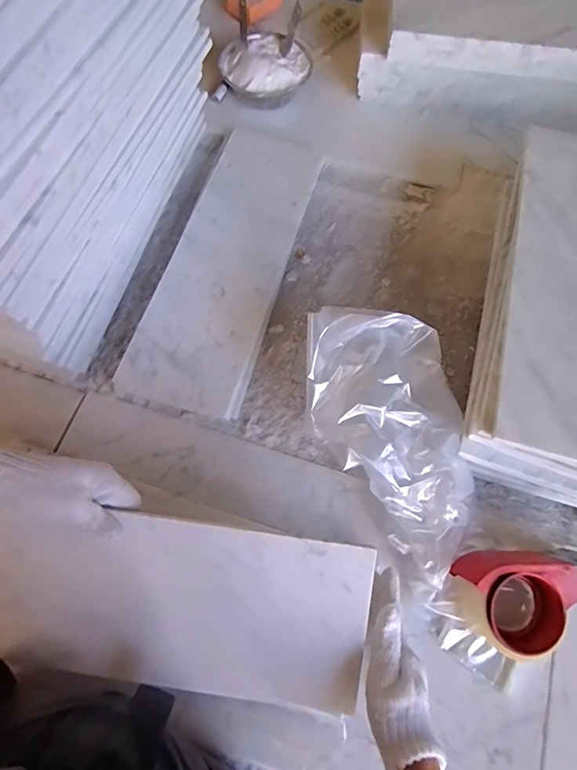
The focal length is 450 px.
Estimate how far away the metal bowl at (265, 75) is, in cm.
76.7
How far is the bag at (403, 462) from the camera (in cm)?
51.0
